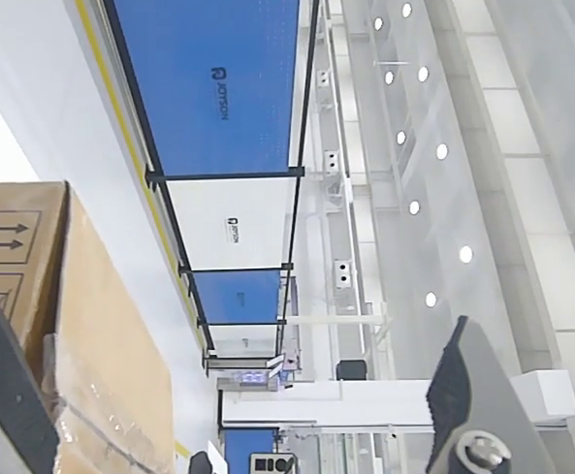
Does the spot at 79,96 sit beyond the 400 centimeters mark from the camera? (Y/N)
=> N
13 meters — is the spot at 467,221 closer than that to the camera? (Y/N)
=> Y
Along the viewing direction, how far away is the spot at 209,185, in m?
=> The spot at 209,185 sits about 3.464 meters away.
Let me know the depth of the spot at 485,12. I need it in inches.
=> About 262.8 inches.
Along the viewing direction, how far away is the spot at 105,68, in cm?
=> The spot at 105,68 sits about 248.7 centimeters away.
